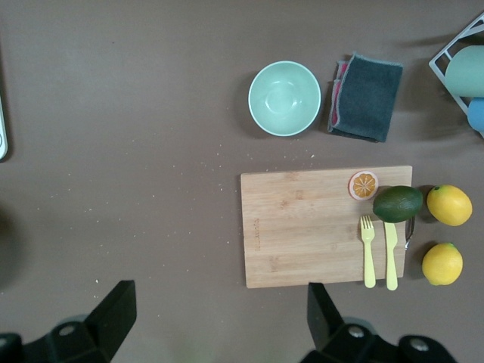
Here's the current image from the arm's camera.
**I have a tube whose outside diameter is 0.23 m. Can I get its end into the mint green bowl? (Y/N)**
N.

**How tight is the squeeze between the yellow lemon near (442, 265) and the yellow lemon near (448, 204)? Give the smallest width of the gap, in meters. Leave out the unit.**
0.04

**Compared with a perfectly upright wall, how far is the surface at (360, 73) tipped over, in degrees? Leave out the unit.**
85

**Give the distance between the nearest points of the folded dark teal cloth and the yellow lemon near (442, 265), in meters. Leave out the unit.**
0.24

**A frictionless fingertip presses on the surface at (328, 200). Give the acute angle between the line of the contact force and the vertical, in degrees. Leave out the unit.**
0

